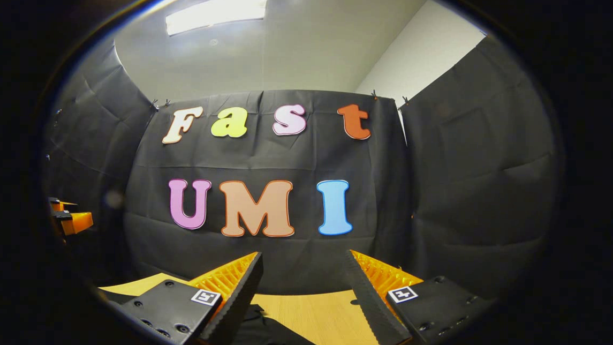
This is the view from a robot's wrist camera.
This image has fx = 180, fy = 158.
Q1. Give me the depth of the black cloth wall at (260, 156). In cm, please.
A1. 94.2 centimeters.

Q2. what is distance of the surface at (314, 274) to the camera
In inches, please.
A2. 29.4 inches.

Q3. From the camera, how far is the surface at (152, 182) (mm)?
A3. 785 millimeters.

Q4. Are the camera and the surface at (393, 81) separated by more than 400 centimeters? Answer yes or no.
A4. No.

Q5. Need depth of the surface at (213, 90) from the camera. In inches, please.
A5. 84.4 inches.

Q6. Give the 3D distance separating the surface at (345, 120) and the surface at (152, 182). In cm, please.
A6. 134.6 centimeters.

